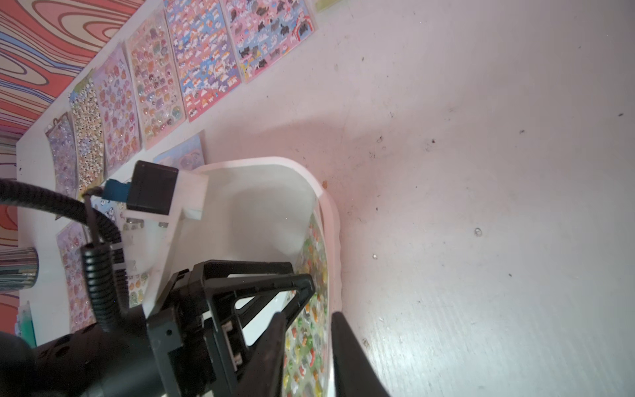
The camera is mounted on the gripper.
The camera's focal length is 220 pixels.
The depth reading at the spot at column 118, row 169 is three hundred sixty-seven millimetres.
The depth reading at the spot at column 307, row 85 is two hundred thirty-eight millimetres.
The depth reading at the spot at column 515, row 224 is one hundred sixty-one millimetres.
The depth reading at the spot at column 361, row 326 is one hundred ninety-eight millimetres.
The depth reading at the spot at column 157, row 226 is one hundred fifty-four millimetres.
